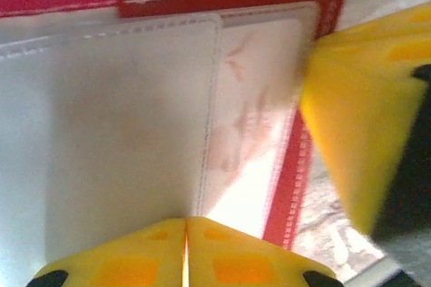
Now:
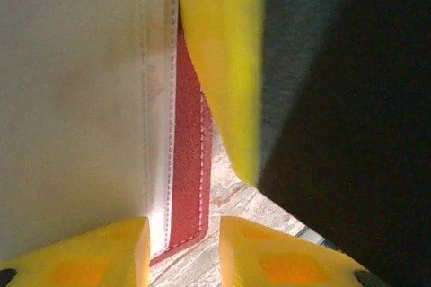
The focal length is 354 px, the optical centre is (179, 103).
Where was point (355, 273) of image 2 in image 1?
on the gripper
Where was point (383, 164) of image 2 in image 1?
out of view
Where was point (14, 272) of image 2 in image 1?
on the gripper
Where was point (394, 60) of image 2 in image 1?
out of view
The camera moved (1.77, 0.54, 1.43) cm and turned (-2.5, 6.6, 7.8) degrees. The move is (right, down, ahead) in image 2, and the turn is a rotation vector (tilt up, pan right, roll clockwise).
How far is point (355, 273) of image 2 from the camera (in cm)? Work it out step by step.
In image 1: it moves with the camera, so can't triangulate
Depth ≈ 6.2 cm
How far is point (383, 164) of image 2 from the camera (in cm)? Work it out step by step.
In image 1: out of view, so can't triangulate
Depth ≈ 4.1 cm
